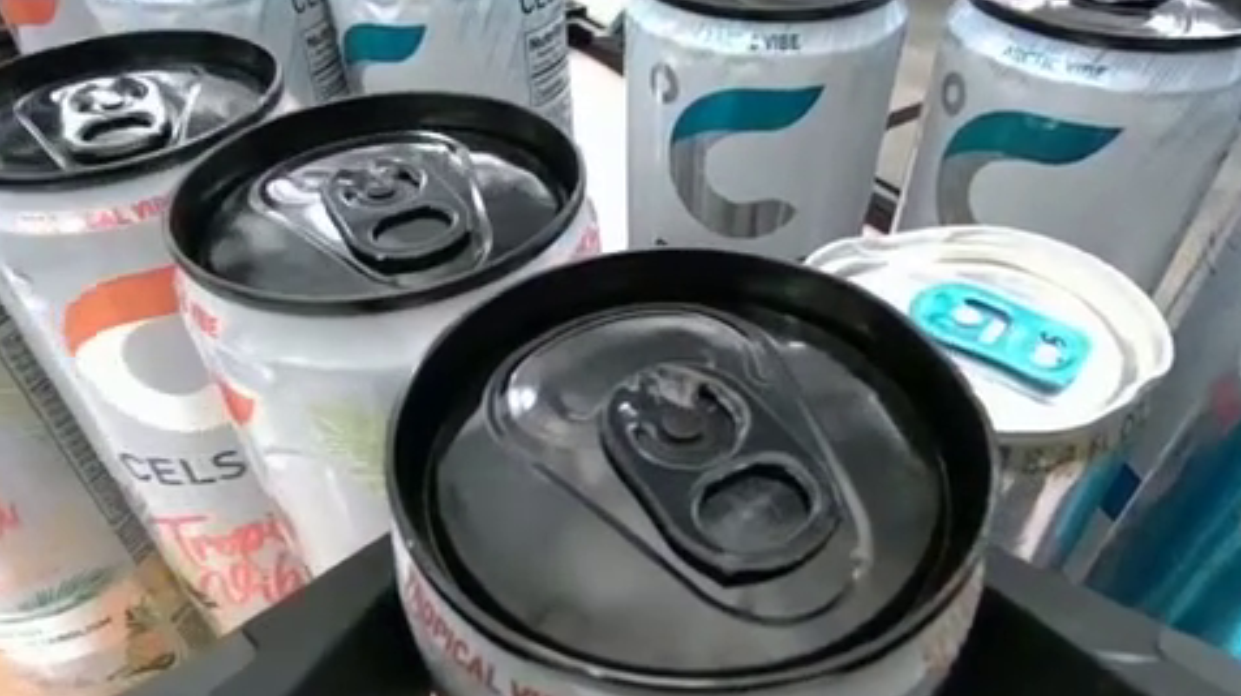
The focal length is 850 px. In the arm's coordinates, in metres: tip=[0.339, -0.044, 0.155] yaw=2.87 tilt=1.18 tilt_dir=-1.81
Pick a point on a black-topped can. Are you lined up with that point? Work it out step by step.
Black-topped can: pixel (694, 522)
Where the gripper would land if it went straight down: (676, 568)
Error right in the picture ≈ 0.001 m
Error up in the picture ≈ -0.018 m, after correcting for the viewing angle (in raw pixels, the point is above the landing spot)
Picture right, in the arm's axes = (cos(yaw), sin(yaw)) = (cos(2.87), sin(2.87)) = (-0.963, 0.268)
Picture up, in the arm's axes = (-sin(yaw), cos(yaw)) = (-0.268, -0.963)
Move = error right * picture right + error up * picture up = 0.001 * (-0.963, 0.268) + (-0.018) * (-0.268, -0.963) = (0.004, 0.018) m
Target = tip + move = (0.339, -0.044) + (0.004, 0.018) = (0.343, -0.026) m
Length of the move = sqrt(0.004^2 + 0.018^2) = 0.018 m
Lined up (within 0.02 m)? 0.018 < 0.02, so yes
